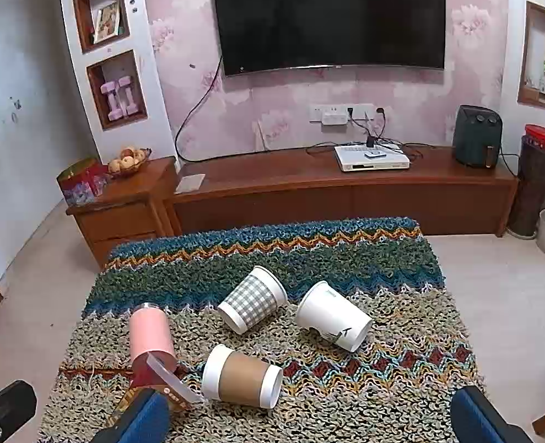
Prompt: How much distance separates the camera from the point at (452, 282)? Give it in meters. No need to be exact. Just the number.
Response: 1.35

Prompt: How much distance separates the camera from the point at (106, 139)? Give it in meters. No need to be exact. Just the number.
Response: 1.69

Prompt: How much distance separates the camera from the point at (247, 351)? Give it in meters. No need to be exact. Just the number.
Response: 0.45

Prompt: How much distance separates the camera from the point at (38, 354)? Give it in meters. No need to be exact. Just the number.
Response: 1.32

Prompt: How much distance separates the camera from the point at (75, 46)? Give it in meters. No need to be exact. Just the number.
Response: 1.39

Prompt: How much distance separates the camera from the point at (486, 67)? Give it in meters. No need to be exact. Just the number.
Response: 1.45

